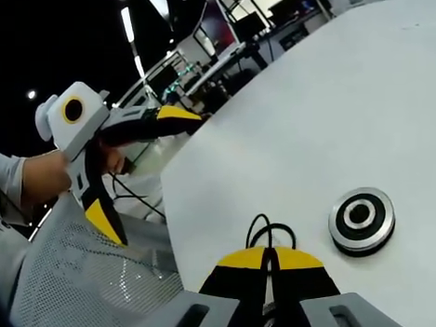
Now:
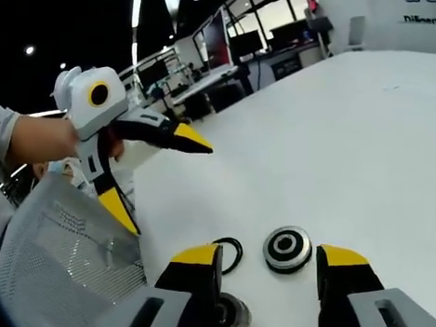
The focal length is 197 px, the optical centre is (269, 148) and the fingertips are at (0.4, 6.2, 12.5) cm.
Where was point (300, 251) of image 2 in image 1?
[383, 222]
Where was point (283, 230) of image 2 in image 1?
[353, 195]
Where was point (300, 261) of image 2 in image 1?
[384, 237]
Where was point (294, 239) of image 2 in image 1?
[371, 206]
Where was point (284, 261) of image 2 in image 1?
[362, 239]
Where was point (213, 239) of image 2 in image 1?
[256, 229]
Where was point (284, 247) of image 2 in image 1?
[360, 219]
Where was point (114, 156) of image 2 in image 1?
[113, 167]
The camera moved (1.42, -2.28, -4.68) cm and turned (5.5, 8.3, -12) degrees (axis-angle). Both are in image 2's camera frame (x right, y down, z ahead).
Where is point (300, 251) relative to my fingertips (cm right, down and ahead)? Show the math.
Same point in image 1: (383, 222)
Lens distortion: too large to triangulate
Depth ≈ 14.3 cm
Right of the camera ≈ 2.5 cm
Down from the camera ≈ 8.3 cm
Offset = (right, down, depth) - fingertips = (2.5, 8.3, 14.3) - (0.4, 6.2, 12.5) = (2.1, 2.1, 1.8) cm
Is that point where the fingertips would close? no
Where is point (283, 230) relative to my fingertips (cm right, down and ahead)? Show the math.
Same point in image 1: (353, 195)
Lens distortion: too large to triangulate
Depth ≈ 16.7 cm
Right of the camera ≈ 1.2 cm
Down from the camera ≈ 7.4 cm
Offset = (right, down, depth) - fingertips = (1.2, 7.4, 16.7) - (0.4, 6.2, 12.5) = (0.8, 1.2, 4.2) cm
Is that point where the fingertips would close? no
